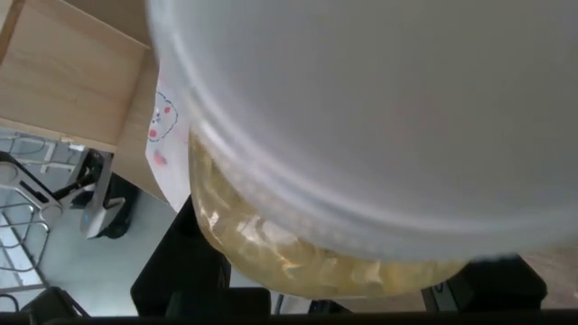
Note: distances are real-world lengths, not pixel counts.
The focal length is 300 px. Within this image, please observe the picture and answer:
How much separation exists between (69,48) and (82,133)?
19.1 centimetres

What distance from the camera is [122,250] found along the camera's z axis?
1.896 meters

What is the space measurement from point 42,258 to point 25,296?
32.7cm

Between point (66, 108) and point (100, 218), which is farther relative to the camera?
point (100, 218)

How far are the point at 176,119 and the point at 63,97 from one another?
37.8 centimetres

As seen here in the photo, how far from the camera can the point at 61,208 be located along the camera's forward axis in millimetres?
1723

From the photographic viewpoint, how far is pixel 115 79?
0.713 metres

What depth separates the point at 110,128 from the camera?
742mm

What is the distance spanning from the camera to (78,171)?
192.2 cm

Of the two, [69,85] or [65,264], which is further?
[65,264]

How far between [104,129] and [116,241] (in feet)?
5.043

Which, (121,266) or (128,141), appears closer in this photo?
(128,141)

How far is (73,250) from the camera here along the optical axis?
224.1 cm

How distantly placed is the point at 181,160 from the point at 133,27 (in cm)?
41.4

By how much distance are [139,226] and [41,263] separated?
1.411 meters

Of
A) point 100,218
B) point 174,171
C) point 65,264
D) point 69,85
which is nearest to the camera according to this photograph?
point 174,171

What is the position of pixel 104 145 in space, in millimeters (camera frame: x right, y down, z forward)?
(-464, -38, 738)

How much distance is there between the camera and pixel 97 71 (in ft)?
2.234

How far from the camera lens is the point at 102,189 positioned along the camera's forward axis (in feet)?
5.835

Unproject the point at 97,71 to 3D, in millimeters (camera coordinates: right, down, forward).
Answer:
(-445, -207, 679)

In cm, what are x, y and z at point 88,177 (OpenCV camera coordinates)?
(-127.4, 10.6, 186.8)

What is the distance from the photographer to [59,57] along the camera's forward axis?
2.036 ft

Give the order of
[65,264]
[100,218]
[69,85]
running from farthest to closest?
1. [65,264]
2. [100,218]
3. [69,85]
